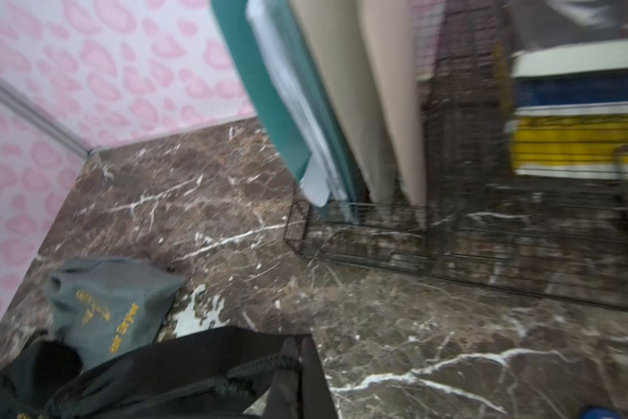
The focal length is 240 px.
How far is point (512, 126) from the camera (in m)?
0.269
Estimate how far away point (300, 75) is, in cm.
18.3
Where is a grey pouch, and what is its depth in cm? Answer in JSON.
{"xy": [111, 298], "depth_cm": 37.1}
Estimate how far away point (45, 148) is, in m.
0.679
